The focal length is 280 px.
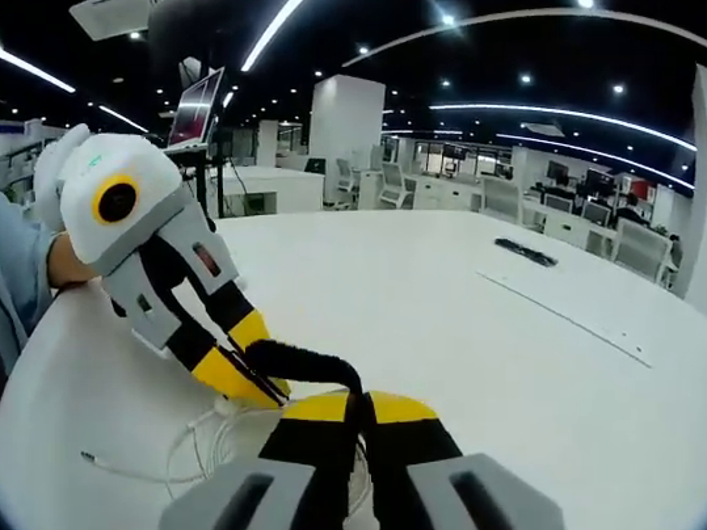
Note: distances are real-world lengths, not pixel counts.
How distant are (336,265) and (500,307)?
0.21 meters

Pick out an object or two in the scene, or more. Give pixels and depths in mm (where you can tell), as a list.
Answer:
- black Velcro strap [315,358]
- white table [505,354]: 206 mm

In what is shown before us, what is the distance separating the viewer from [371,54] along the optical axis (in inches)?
130.13

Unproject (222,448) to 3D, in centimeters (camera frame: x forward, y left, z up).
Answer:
(11.4, 7.2, -9.8)

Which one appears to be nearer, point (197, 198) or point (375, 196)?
point (197, 198)

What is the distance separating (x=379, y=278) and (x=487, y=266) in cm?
19.8

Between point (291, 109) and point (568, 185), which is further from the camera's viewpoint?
point (291, 109)

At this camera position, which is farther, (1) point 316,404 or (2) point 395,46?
(2) point 395,46

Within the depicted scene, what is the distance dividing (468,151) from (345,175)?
112.80 inches

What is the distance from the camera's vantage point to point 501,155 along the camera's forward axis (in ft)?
16.39

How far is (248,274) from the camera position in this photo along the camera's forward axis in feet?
1.05

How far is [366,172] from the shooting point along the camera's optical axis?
12.209ft

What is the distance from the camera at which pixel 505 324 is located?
0.25m

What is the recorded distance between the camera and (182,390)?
0.475ft

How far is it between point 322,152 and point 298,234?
4418 millimetres

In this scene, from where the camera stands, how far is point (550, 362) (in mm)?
194

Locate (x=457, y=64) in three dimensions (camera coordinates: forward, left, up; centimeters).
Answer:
(328.5, -158.8, 314.9)

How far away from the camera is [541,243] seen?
2.140 feet
